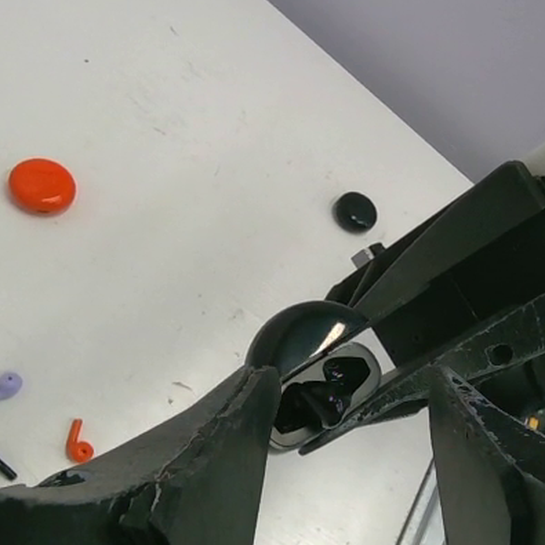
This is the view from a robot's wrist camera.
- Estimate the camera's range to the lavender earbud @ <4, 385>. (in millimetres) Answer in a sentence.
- The depth is 378 mm.
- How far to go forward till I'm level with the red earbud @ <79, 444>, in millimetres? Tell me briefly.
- Approximately 88 mm.
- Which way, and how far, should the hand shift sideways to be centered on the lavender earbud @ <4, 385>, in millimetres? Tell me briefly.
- Approximately 244 mm to the left.
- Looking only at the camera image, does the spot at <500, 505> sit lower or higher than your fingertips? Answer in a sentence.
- The spot at <500, 505> is lower in the camera image.
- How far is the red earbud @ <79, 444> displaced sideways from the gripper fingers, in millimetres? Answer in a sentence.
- It comes to 194 mm to the left.
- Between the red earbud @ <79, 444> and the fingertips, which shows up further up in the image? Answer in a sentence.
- In the image, the fingertips appear further up.
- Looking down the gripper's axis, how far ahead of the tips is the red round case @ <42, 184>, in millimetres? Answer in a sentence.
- That'd be 276 mm.
